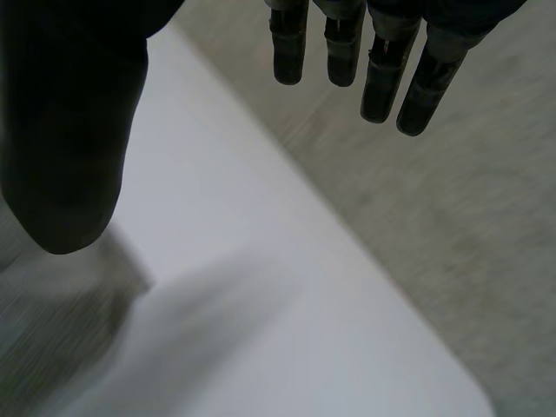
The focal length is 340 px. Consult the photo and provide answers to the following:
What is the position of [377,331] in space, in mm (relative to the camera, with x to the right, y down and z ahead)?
(163, 200, 542)

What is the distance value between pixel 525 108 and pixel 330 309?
0.436 metres

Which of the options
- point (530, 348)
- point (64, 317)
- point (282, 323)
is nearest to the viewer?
point (64, 317)

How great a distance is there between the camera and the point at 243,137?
69.3 centimetres

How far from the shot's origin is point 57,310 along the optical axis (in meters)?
0.287

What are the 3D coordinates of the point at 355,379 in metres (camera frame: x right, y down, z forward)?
(0.104, 0.224, 0.439)

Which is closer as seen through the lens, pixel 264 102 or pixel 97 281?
pixel 97 281

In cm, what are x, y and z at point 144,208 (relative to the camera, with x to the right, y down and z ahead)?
(-15.3, 0.4, 40.1)

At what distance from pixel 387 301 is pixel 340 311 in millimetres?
155

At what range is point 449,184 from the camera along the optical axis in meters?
0.604

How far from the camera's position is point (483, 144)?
0.567 meters

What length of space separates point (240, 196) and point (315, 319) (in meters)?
0.216

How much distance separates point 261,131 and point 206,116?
0.158 m

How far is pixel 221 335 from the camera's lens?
355mm

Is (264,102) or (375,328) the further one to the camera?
(264,102)

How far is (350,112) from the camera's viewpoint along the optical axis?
2.220 ft

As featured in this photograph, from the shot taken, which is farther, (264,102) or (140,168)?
(264,102)

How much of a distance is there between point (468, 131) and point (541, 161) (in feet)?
0.376

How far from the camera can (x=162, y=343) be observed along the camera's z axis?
12.39 inches

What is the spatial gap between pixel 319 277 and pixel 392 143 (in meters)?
0.295

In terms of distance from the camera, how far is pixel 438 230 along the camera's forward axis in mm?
628

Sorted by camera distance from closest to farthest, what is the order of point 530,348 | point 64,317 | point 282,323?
point 64,317
point 282,323
point 530,348

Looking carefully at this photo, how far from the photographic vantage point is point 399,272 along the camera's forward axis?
2.228 ft
